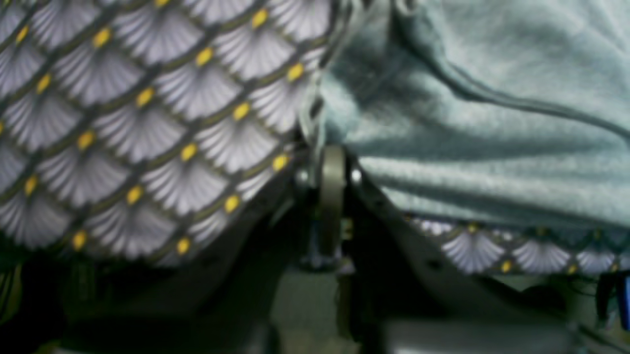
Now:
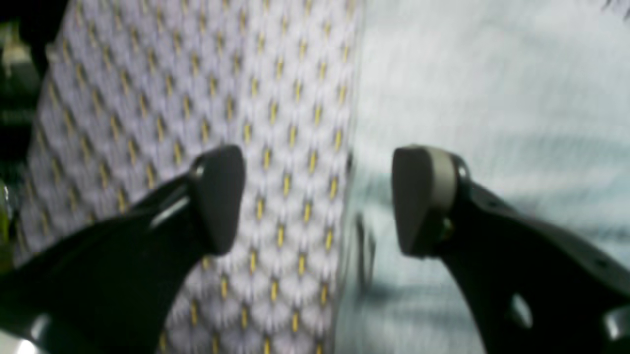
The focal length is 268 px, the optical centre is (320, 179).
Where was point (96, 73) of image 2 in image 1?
out of view
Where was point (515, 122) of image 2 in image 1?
out of view
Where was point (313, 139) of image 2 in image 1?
out of view
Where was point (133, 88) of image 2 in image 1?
out of view
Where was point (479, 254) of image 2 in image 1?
on the gripper
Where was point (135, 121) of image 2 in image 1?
out of view
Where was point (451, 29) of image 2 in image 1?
out of view
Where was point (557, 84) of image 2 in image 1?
out of view
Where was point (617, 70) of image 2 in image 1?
out of view
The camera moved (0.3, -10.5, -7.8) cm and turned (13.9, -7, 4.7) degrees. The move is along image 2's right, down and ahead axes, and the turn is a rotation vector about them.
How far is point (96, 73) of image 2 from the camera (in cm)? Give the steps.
Match in image 1: out of view, so can't triangulate
Depth ≈ 23.9 cm
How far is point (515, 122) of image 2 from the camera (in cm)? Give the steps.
Match in image 1: out of view, so can't triangulate
Depth ≈ 22.4 cm
